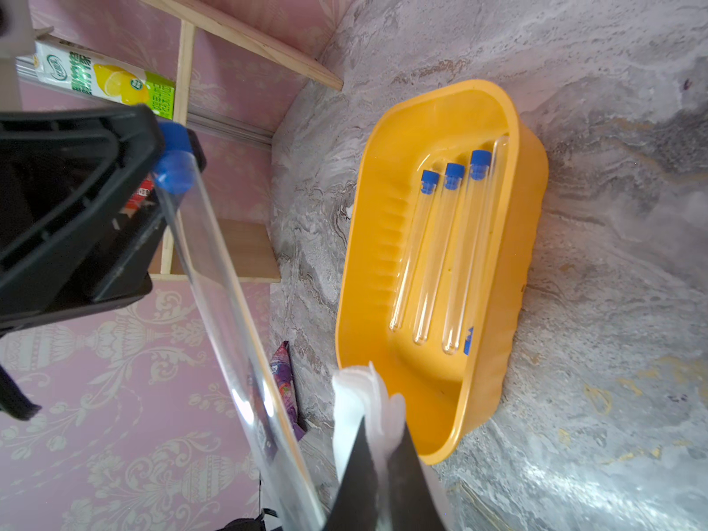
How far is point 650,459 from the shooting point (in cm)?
14.7

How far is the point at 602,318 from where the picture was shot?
16.8 cm

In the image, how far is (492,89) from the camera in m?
0.17

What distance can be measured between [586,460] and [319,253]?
41.7 centimetres

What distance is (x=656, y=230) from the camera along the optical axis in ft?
0.49

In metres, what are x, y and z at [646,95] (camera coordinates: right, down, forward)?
(0.167, -0.091, 0.154)

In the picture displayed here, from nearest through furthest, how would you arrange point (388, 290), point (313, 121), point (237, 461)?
point (388, 290) < point (313, 121) < point (237, 461)

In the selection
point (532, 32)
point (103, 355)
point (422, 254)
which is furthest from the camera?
point (103, 355)

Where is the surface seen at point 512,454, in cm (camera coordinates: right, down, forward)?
(11.7, 12.9, 21.1)

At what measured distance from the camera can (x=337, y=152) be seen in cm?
47.9

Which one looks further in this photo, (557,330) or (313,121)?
(313,121)

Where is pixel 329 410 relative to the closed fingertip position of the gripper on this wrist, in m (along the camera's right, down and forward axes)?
(-0.043, 0.152, 0.356)

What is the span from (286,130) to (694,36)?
671mm

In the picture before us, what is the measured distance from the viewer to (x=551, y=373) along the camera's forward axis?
19.1cm

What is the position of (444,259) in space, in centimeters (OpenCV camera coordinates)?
(8.5, -0.5, 27.0)

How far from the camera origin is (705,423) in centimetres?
13.1

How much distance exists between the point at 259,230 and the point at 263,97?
0.29m

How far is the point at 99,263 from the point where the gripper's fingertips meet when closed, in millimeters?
132

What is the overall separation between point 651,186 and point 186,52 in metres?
0.49

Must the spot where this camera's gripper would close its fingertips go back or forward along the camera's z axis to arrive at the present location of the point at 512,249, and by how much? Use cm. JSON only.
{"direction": "forward", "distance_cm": 7.8}

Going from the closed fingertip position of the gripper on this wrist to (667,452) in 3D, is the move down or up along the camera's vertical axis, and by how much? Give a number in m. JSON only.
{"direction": "down", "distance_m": 0.041}

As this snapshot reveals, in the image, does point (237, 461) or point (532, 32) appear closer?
point (532, 32)

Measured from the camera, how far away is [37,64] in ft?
1.26

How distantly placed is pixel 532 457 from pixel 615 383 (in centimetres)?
7.7

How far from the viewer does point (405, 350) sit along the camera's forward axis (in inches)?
11.95

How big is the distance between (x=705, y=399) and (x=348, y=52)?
0.53m

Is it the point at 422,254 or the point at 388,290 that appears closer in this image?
the point at 422,254
